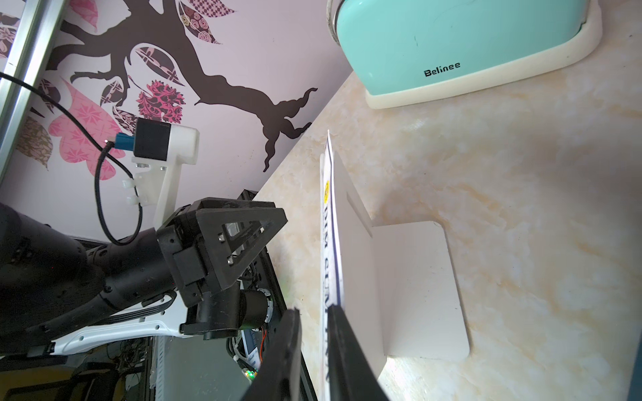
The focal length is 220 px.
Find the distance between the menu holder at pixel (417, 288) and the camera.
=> 11.6 inches.
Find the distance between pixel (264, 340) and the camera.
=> 16.2 inches.
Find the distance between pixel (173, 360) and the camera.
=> 23.9 inches.
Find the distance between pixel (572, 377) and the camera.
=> 7.8 inches.
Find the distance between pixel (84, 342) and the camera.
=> 12.6 inches.
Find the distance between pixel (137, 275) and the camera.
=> 7.4 inches.
